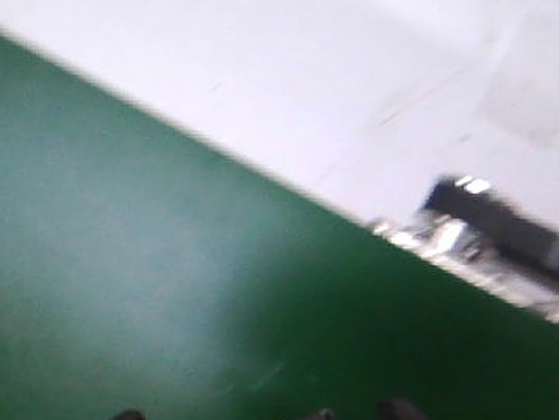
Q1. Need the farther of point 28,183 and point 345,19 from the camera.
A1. Point 345,19.

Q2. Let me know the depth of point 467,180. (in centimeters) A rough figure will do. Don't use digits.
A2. Twenty-three centimetres.

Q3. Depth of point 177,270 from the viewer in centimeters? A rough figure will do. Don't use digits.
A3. Twenty centimetres.

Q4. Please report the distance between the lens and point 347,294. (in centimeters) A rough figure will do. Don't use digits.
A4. Twenty centimetres.

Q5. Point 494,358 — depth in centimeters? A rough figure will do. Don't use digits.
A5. Nineteen centimetres.

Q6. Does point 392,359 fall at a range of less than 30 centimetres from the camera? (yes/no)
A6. Yes.

